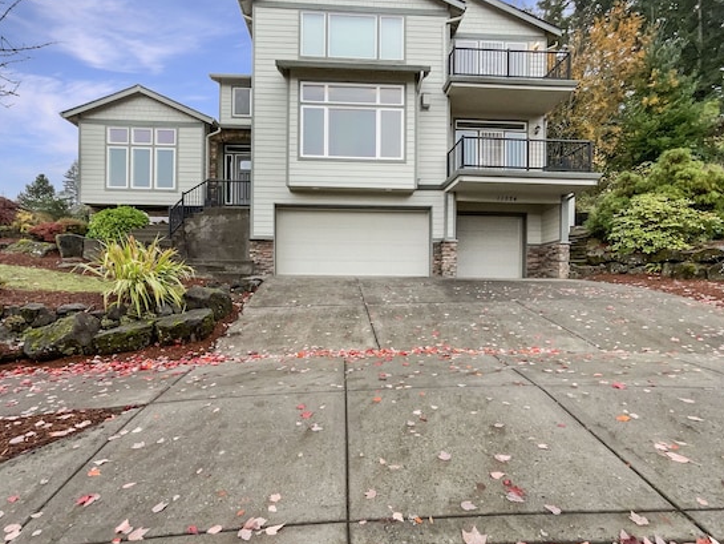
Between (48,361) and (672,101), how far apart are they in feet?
71.4

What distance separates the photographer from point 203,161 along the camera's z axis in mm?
15512

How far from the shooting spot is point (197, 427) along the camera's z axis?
320 cm

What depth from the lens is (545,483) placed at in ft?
8.06

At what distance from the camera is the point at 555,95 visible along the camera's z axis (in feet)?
39.6

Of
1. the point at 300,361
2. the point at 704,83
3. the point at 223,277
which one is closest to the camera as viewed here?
the point at 300,361

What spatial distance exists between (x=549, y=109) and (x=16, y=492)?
1445 cm

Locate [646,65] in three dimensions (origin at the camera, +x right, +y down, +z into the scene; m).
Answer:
(11.95, -8.67, 17.40)

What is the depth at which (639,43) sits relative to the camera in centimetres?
1849

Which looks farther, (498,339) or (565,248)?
(565,248)

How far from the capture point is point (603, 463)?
2.66 metres

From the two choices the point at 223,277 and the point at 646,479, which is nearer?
the point at 646,479

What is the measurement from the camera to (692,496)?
2.34m

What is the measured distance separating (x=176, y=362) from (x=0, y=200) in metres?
12.6

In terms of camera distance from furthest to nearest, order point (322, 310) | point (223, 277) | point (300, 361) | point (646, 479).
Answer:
point (223, 277) > point (322, 310) > point (300, 361) > point (646, 479)

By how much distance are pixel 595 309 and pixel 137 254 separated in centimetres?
794

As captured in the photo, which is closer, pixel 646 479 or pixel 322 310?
pixel 646 479

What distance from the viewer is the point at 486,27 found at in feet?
44.7

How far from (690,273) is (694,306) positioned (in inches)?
139

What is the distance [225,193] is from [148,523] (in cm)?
1434

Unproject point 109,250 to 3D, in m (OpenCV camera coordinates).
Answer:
(-3.98, -0.34, 6.56)

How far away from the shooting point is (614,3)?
2194 centimetres

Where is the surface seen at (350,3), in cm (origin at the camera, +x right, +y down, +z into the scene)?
(-35, -772, 1180)
